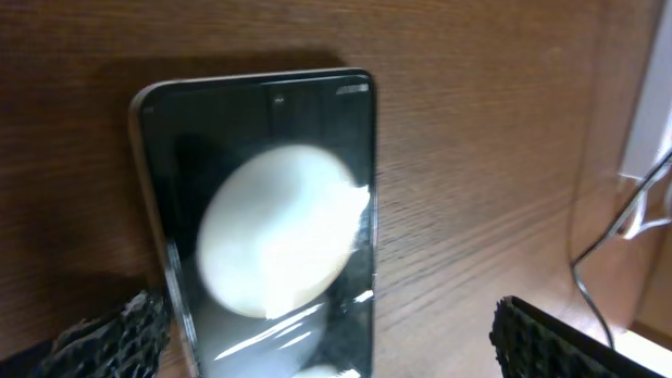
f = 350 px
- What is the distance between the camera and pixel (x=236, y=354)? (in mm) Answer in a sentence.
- The distance from the camera to pixel (x=236, y=354) is 112 millimeters.
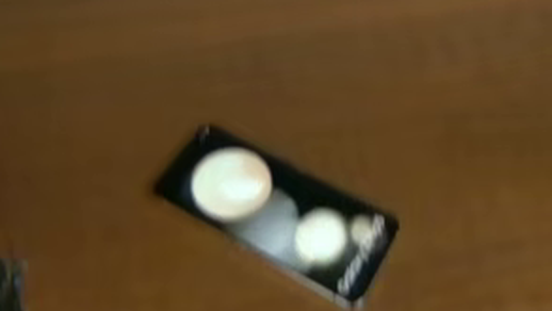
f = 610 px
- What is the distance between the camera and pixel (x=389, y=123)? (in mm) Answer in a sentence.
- The distance from the camera to pixel (x=389, y=123) is 478 millimeters.
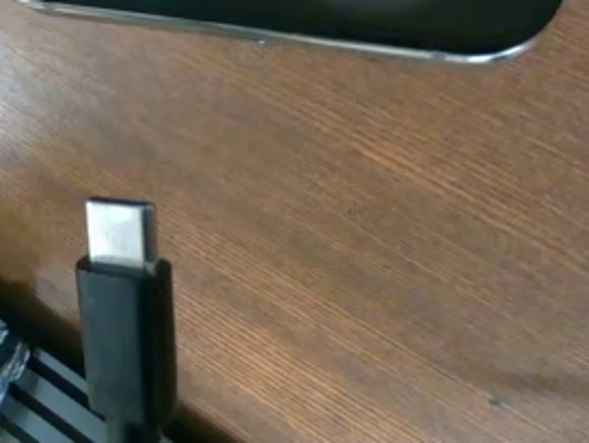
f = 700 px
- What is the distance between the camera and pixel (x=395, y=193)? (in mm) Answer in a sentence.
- The distance from the camera to pixel (x=395, y=193) is 304 millimeters.
